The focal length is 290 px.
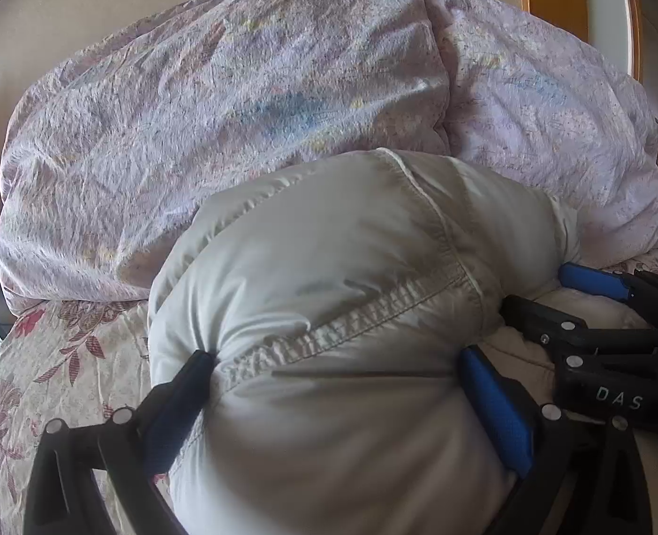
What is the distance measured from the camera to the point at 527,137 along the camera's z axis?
21.9cm

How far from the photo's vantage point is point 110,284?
21.3 centimetres

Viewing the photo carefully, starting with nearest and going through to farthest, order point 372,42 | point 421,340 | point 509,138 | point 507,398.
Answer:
point 507,398 < point 421,340 < point 372,42 < point 509,138

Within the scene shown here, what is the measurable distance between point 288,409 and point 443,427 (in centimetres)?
5.3

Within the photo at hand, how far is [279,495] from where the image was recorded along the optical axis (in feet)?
0.212

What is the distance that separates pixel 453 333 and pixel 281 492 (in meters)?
0.084

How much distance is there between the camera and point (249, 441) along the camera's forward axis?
0.078m

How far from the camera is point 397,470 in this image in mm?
71

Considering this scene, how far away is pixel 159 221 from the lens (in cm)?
20.7

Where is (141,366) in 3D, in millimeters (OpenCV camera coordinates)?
(-150, 77, 186)

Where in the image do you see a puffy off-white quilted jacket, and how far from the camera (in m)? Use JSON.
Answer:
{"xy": [340, 296], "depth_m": 0.097}

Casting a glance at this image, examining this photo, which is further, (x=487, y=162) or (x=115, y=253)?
(x=487, y=162)

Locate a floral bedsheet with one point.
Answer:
[56, 358]

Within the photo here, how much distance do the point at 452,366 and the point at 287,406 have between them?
6.6 centimetres

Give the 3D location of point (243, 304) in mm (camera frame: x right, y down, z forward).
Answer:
(-31, 13, 101)

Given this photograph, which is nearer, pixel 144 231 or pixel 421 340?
pixel 421 340

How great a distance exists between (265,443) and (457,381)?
0.076m

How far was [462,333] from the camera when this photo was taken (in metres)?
0.107

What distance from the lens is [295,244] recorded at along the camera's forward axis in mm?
106
